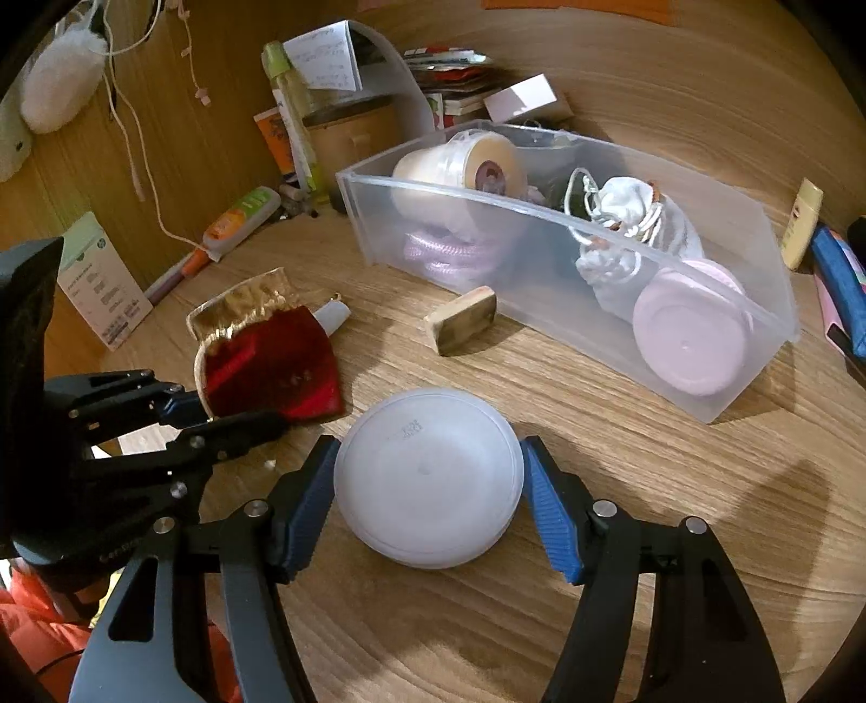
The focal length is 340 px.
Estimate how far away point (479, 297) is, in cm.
16.9
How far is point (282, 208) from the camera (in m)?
0.36
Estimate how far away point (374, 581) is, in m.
0.11
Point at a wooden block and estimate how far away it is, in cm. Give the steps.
Position in the image: (461, 318)
Opposite edges: (428, 340), (495, 296)
Apparent size = √((495 − 428)² + (340 − 296)²) = 80 px
Actual size ≈ 4.2 cm
Distance from the camera = focal length × actual size / apparent size = 340 × 4.2 / 80 = 17.9 cm
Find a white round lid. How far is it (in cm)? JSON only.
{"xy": [428, 472], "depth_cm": 10.2}
